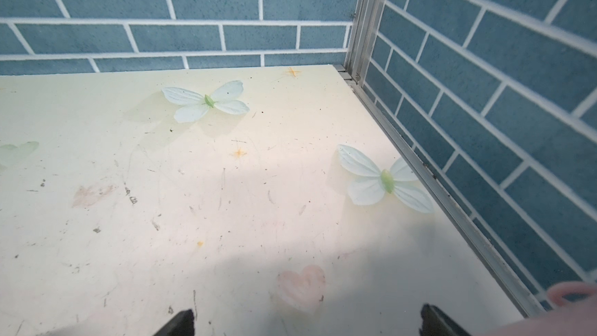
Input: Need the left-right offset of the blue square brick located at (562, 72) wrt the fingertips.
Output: Right by 8.8 in
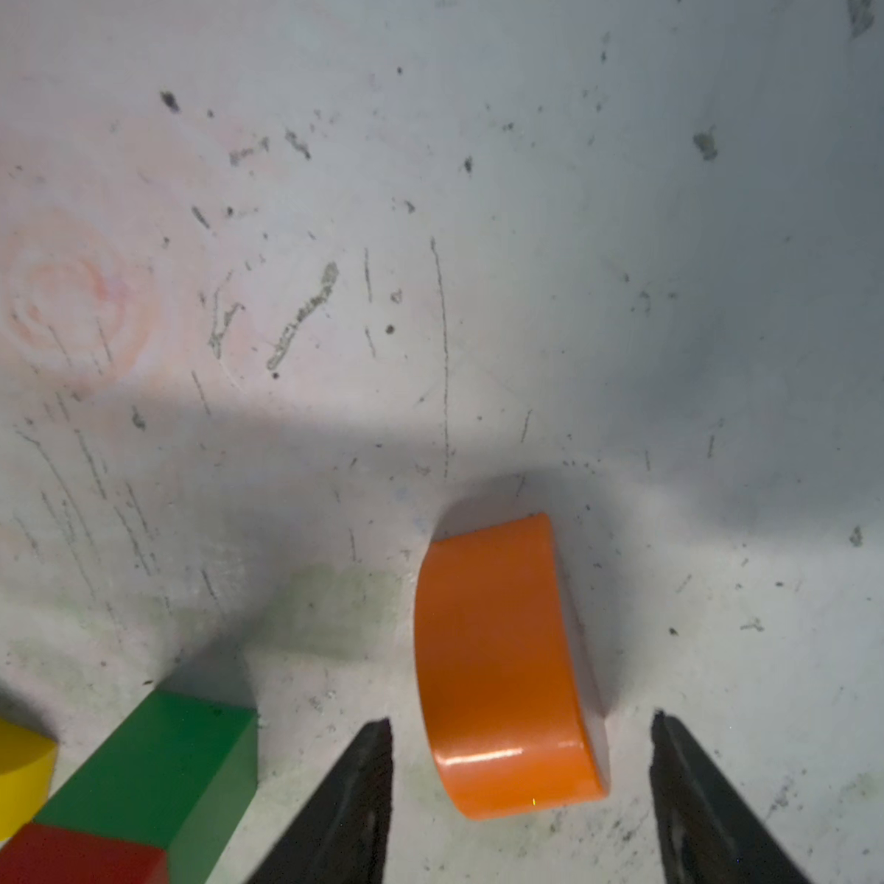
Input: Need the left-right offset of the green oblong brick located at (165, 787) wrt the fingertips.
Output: Left by 3.4 in
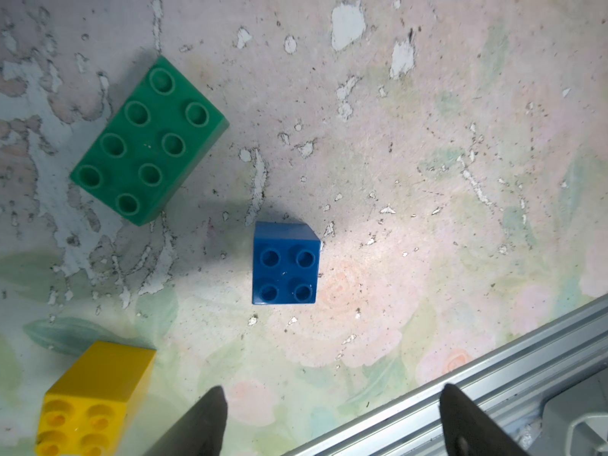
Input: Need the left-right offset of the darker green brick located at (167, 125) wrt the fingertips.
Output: Left by 2.8 in
